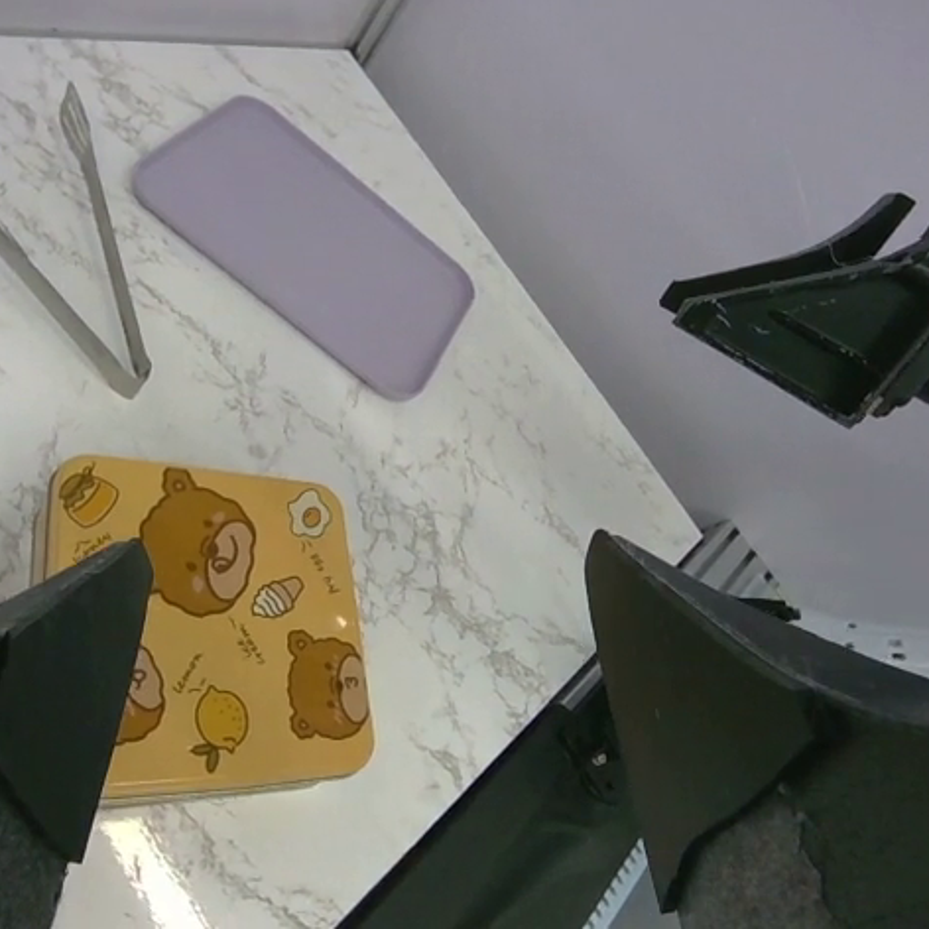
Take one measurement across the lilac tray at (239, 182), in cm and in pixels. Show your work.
True size ~ 30.8 cm
Edges: (179, 134), (445, 347)
Size in pixels = sqrt((445 - 179)**2 + (347 - 134)**2) = 341 px
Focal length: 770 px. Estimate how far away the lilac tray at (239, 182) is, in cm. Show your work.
Distance = focal length * true size / size in pixels = 770 * 30.8 / 341 = 69.5 cm
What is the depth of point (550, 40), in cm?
81.4
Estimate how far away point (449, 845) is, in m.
0.499
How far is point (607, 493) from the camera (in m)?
0.771
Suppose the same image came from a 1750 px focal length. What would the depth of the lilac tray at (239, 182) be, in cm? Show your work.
Distance = focal length * true size / size in pixels = 1750 * 30.8 / 341 = 158.1 cm
